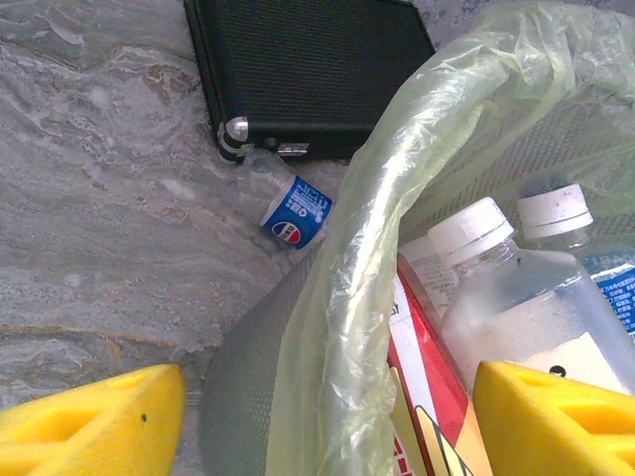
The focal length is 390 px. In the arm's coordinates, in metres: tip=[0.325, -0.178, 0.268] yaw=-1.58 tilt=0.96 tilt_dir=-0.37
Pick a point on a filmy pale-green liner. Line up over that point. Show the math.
Filmy pale-green liner: at (347, 278)
Going straight down, the gripper lands at: (184, 404)
Gap right in the picture ≈ -0.012 m, ignoring height (the point only appears right of the landing spot because of the viewpoint)
Gap up in the picture ≈ 0.015 m
Picture right, in the arm's axes = (cos(yaw), sin(yaw)) = (cos(-1.58), sin(-1.58)) = (-0.009, -1.000)
Picture up, in the arm's axes = (-sin(yaw), cos(yaw)) = (1.000, -0.009)
Move = gap right × picture right + gap up × picture up = -0.012 × (-0.009, -1.000) + 0.015 × (1.000, -0.009) = (0.015, 0.012) m
New position = tip + move = (0.325, -0.178) + (0.015, 0.012) = (0.340, -0.166) m
Distance to move = √(0.015² + 0.012²) = 0.019 m
Lined up to begin with (within 0.02 m)? 0.019 < 0.02, so yes
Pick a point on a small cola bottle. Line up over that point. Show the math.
Small cola bottle: at (288, 203)
Going straight down, the gripper lands at: (184, 404)
Gap right in the picture ≈ 0.056 m
Gap up in the picture ≈ 0.160 m
Picture right, in the arm's axes = (cos(yaw), sin(yaw)) = (cos(-1.58), sin(-1.58)) = (-0.009, -1.000)
Picture up, in the arm's axes = (-sin(yaw), cos(yaw)) = (1.000, -0.009)
Move = gap right × picture right + gap up × picture up = 0.056 × (-0.009, -1.000) + 0.160 × (1.000, -0.009) = (0.159, -0.057) m
New position = tip + move = (0.325, -0.178) + (0.159, -0.057) = (0.484, -0.235) m
Distance to move = √(0.159² + (-0.057)²) = 0.169 m
Lined up to begin with (within 0.02 m)? 0.169 ≥ 0.02, so no
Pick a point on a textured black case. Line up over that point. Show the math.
Textured black case: at (308, 69)
Going straight down, the gripper lands at: (184, 404)
Gap right in the picture ≈ 0.065 m
Gap up in the picture ≈ 0.308 m
Picture right, in the arm's axes = (cos(yaw), sin(yaw)) = (cos(-1.58), sin(-1.58)) = (-0.009, -1.000)
Picture up, in the arm's axes = (-sin(yaw), cos(yaw)) = (1.000, -0.009)
Move = gap right × picture right + gap up × picture up = 0.065 × (-0.009, -1.000) + 0.308 × (1.000, -0.009) = (0.307, -0.068) m
New position = tip + move = (0.325, -0.178) + (0.307, -0.068) = (0.632, -0.246) m
Distance to move = √(0.307² + (-0.068)²) = 0.314 m
Lined up to begin with (within 0.02 m)? 0.314 ≥ 0.02, so no
